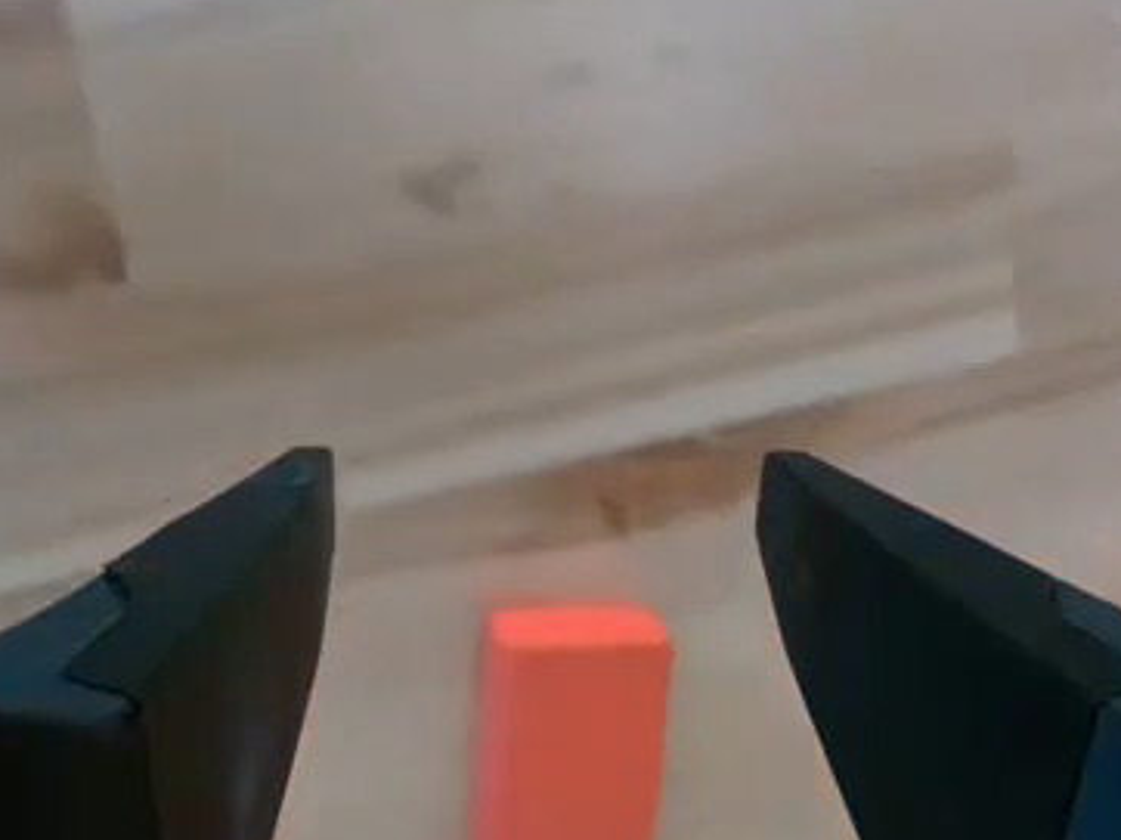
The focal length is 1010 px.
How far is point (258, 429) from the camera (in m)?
0.162
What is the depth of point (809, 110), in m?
0.171
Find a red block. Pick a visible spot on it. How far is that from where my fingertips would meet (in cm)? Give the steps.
Where the fingertips would meet: at (567, 501), depth: about 11.0 cm
Red block: at (580, 658), depth: about 16.8 cm
Forward = object depth - fingertip depth = 16.8 - 11.0 = 5.8 cm
Right of the fingertips: about 0.8 cm
Down from the fingertips: about 3.7 cm
Total distance = sqrt(forward^2 + right^2 + down^2) = sqrt(5.8^2 + 0.8^2 + 3.7^2) = 6.9 cm
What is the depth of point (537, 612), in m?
0.177
